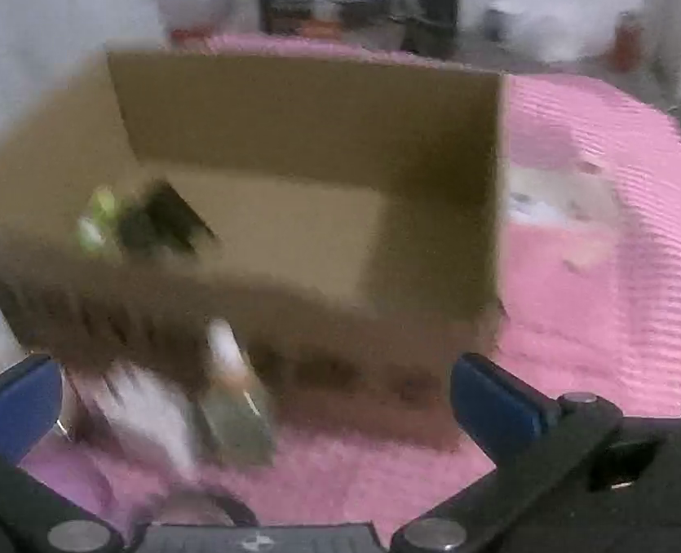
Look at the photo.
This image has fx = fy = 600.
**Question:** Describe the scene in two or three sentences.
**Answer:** An open cardboard box stands on a pink textured cloth, with a dark item and a bright green and white item inside it. In front of the box are a greenish bottle with a white top and other blurry items. The dark arms of a gripper with blue pads frame the bottom of the view.

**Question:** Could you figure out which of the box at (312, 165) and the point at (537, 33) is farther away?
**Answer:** The point at (537, 33).

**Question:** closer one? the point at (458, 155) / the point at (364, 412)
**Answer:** The point at (364, 412).

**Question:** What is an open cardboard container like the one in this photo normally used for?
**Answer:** Storing or shipping things

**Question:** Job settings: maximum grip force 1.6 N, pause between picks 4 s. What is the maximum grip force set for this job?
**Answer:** The maximum grip force is 1.6 N.

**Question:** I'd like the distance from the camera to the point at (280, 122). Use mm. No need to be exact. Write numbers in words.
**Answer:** Four hundred thirty-six millimetres.

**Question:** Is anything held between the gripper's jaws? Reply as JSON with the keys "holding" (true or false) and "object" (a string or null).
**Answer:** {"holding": false, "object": null}

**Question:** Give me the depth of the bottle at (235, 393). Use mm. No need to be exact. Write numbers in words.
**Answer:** Two hundred fifty-five millimetres.

